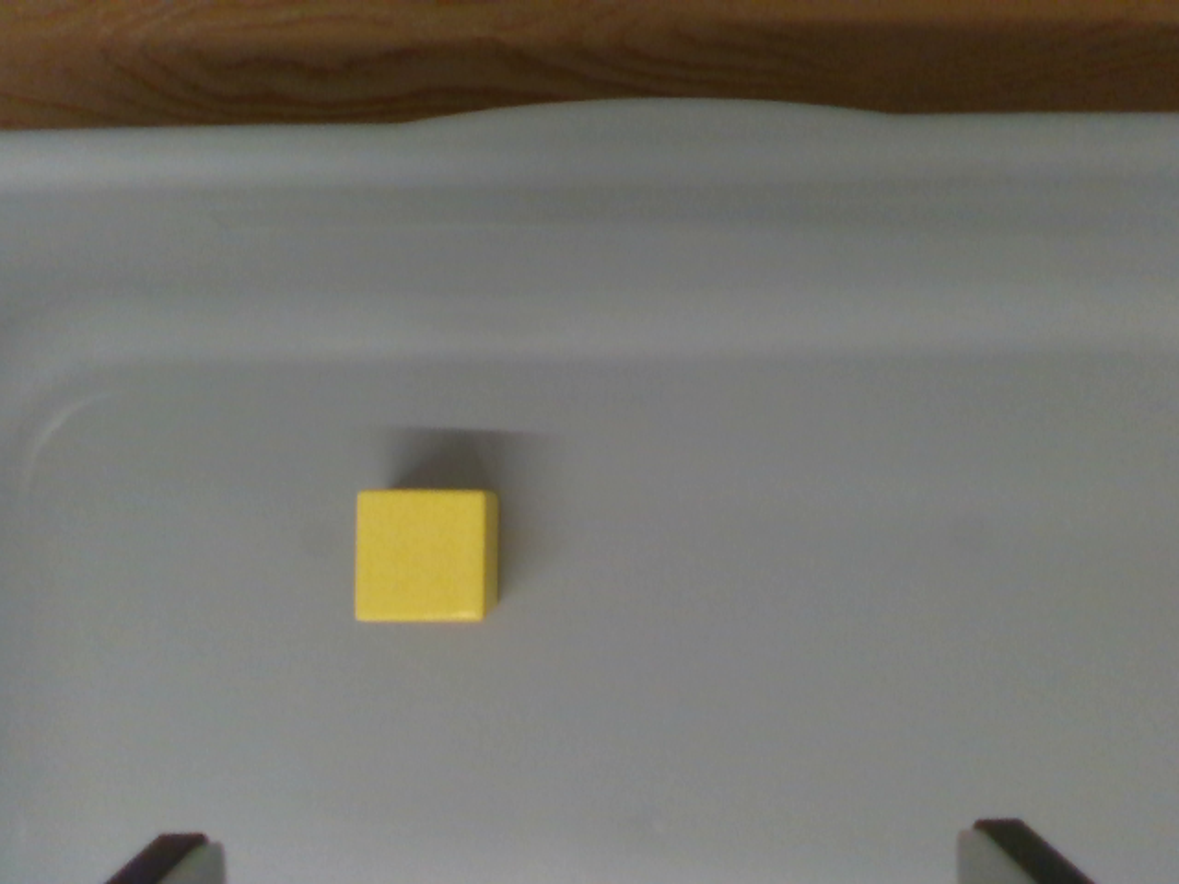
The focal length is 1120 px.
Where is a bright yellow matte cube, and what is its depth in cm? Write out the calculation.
Position in the image: (428, 544)
Edges: (426, 490), (426, 619)
Span in the image = 619 - 490 = 129 px
Real span: about 4.3 cm
Distance = focal length * real span / span in the image = 1120 * 4.3 / 129 = 37.3 cm
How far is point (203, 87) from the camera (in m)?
0.45
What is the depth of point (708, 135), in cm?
31.6
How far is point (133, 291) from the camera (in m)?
0.42
